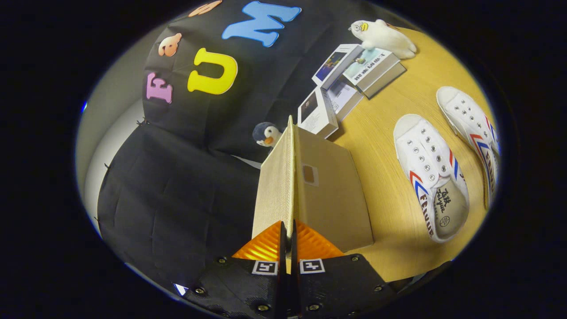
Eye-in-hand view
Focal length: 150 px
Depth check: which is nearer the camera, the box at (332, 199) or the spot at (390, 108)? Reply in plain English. Comparing how far the box at (332, 199) and the spot at (390, 108) are from the camera, the nearer is the box at (332, 199).
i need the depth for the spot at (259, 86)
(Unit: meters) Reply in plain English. The depth of the spot at (259, 86) is 0.675 m.
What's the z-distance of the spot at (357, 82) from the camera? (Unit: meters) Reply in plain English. From where the picture was taken, the spot at (357, 82) is about 0.275 m away.
